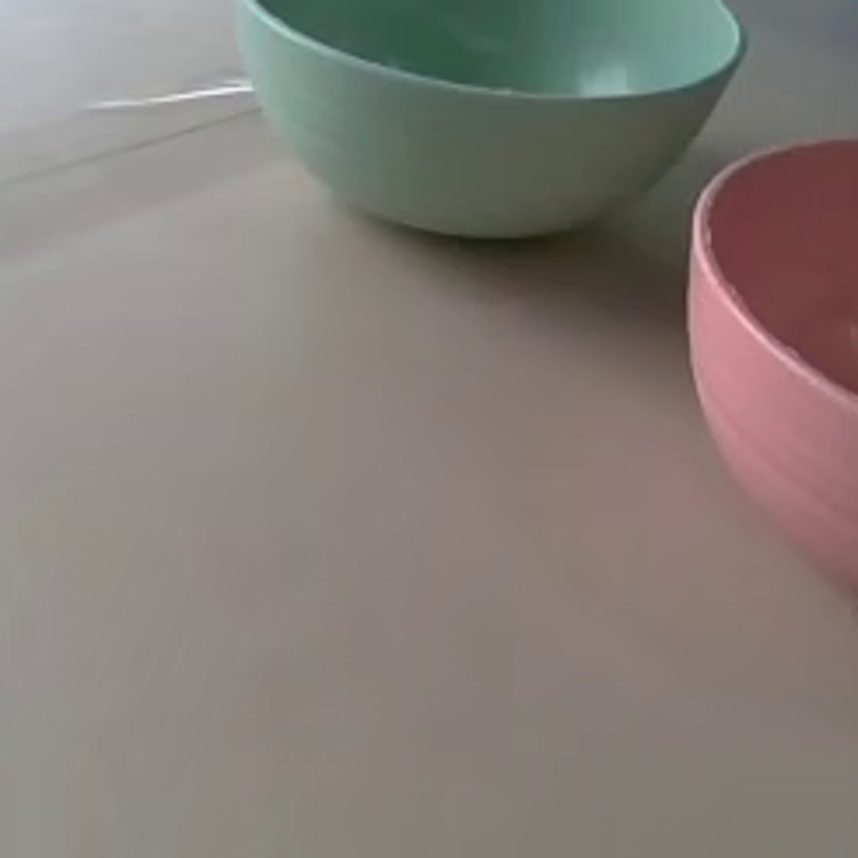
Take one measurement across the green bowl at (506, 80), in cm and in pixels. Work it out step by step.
True size ≈ 11.4 cm
Opposite edges: (240, 42), (708, 109)
Size in pixels = √((708 − 240)² + (109 − 42)²) = 473 px
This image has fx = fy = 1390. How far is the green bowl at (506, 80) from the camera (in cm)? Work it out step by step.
Distance = focal length × true size / size in pixels = 1390 × 11.4 / 473 = 33.5 cm
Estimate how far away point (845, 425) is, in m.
0.233
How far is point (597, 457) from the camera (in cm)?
29.8
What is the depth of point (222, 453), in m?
0.292
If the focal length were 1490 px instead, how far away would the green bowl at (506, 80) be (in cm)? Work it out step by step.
Distance = focal length × true size / size in pixels = 1490 × 11.4 / 473 = 35.9 cm
